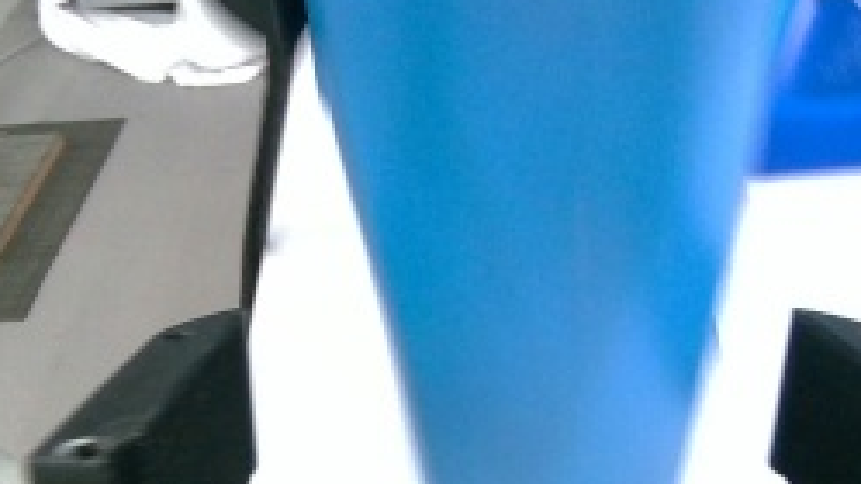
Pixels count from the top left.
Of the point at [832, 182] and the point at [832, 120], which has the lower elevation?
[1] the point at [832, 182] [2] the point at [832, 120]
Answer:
1
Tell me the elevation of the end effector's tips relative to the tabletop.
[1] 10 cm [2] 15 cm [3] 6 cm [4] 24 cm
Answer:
2
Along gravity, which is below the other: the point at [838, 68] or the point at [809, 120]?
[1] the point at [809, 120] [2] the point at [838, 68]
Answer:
1
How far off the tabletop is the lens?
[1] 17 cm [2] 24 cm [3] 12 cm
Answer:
2
